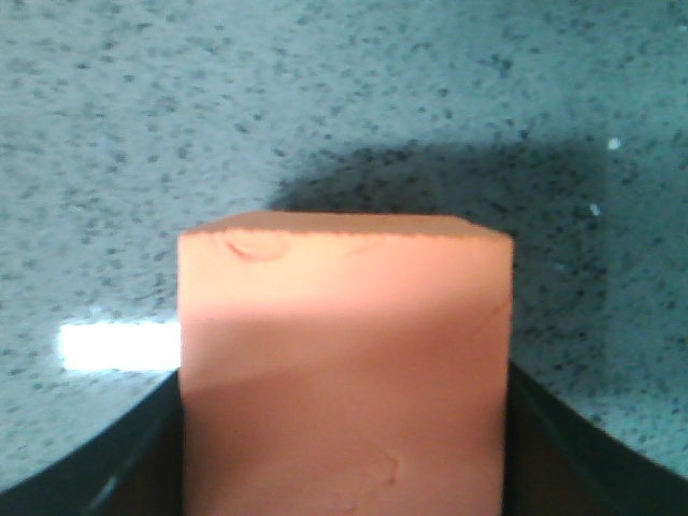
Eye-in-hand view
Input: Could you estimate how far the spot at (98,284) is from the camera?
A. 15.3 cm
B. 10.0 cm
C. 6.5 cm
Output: A. 15.3 cm
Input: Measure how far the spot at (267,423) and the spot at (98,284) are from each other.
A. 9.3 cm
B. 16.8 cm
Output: A. 9.3 cm
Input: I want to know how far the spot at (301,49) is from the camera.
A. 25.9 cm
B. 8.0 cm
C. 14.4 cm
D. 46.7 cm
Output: C. 14.4 cm
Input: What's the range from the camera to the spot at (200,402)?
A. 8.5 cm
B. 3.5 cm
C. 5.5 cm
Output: A. 8.5 cm
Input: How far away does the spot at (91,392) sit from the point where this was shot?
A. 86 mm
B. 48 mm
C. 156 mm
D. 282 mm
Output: C. 156 mm
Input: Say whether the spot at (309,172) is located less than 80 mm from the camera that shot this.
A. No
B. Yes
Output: A. No
